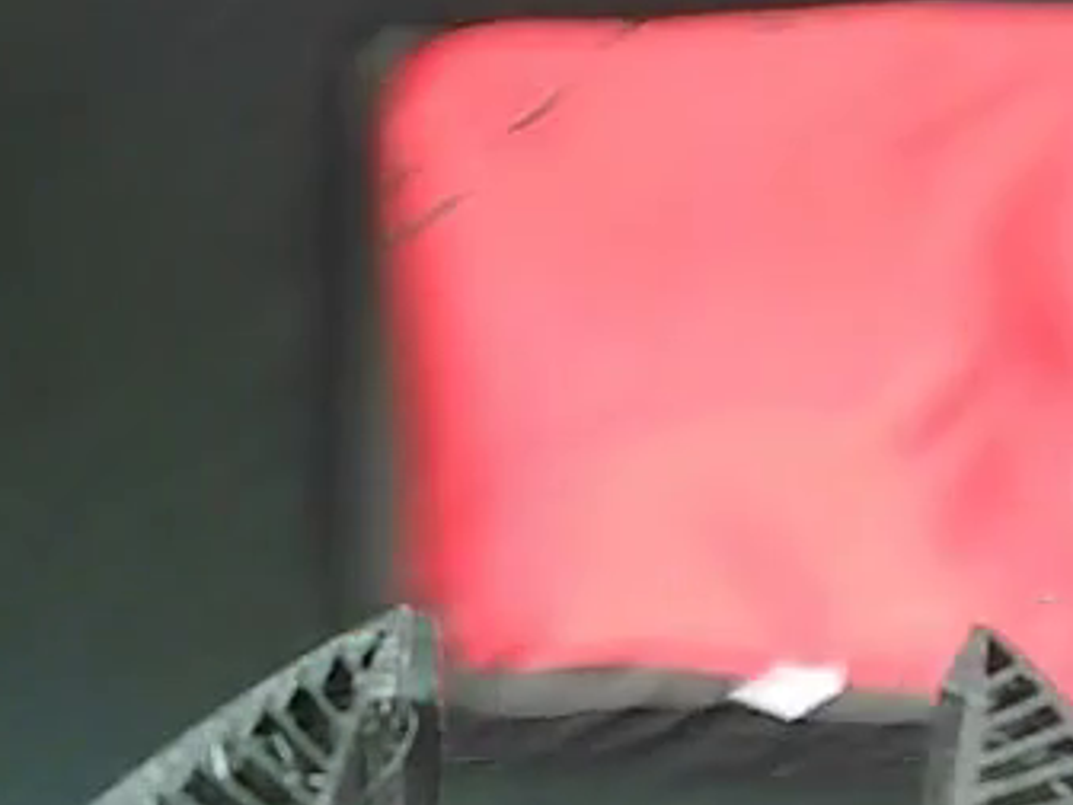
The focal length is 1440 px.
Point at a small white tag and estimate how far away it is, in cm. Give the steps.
Position in the image: (783, 691)
Edges: (732, 693), (838, 693)
Span in the image = 838 - 732 = 106 px
Real span ≈ 2.1 cm
Distance from the camera = focal length × real span / span in the image = 1440 × 2.1 / 106 = 28.5 cm
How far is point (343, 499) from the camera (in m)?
0.324
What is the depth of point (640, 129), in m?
0.312
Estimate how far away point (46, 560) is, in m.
0.312
